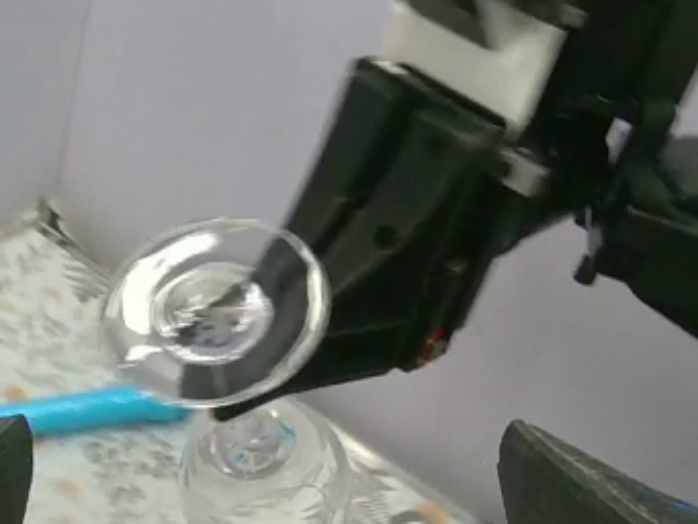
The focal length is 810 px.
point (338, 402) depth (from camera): 90.6 centimetres
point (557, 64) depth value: 31.4 centimetres
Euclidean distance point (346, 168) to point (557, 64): 9.5 centimetres
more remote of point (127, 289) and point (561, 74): point (561, 74)
